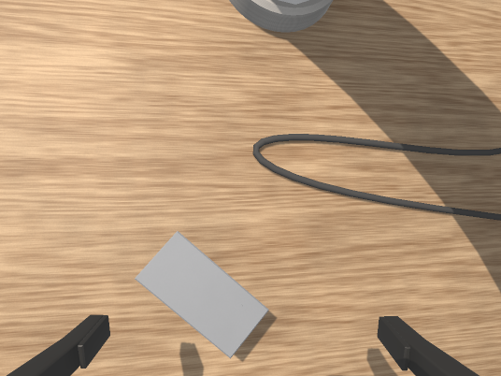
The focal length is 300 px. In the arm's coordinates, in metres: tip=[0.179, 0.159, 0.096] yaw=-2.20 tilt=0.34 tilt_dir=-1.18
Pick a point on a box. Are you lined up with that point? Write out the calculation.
Box: pixel (202, 294)
Spot straight below the gripper: (225, 299)
Gap right in the image ≈ -0.014 m
Gap up in the image ≈ 0.004 m
Image right, in the arm's axes = (cos(yaw), sin(yaw)) = (cos(-2.20), sin(-2.20)) = (-0.589, -0.808)
Image up, in the arm's axes = (-sin(yaw), cos(yaw)) = (0.808, -0.589)
Move = gap right × image right + gap up × image up = -0.014 × (-0.589, -0.808) + 0.004 × (0.808, -0.589) = (0.011, 0.009) m
Goal = tip + move = (0.179, 0.159) + (0.011, 0.009) = (0.190, 0.168) m
Distance to move = √(0.011² + 0.009²) = 0.014 m
Lined up (within 0.02 m)? 0.014 < 0.02, so yes
